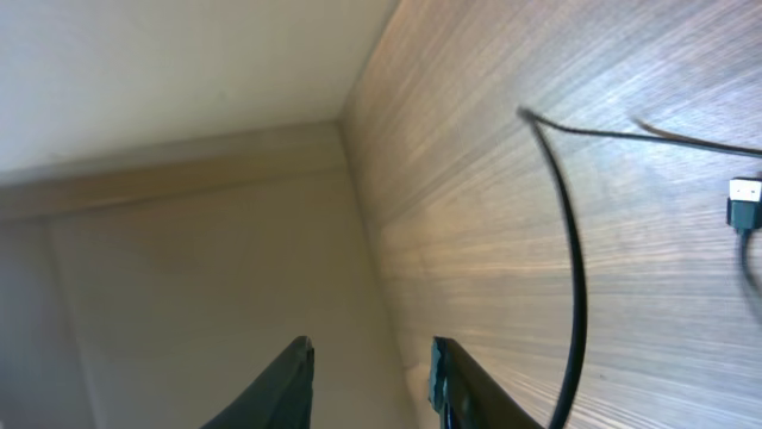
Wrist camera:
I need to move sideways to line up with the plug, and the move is 20.9 cm to the right.
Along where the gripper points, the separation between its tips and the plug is 13.0 cm.
